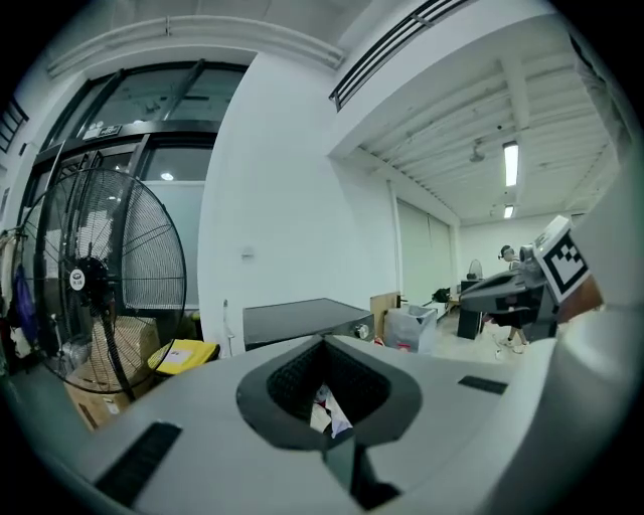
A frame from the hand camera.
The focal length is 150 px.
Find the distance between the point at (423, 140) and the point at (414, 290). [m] 2.481 meters
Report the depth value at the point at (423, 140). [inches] 56.3 inches from the camera.
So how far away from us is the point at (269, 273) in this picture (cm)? 121.3 centimeters or so.
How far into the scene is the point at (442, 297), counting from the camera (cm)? Somewhere near 317.7 centimeters.
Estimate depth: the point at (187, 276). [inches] That's 45.4 inches.
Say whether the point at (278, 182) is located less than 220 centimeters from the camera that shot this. Yes.
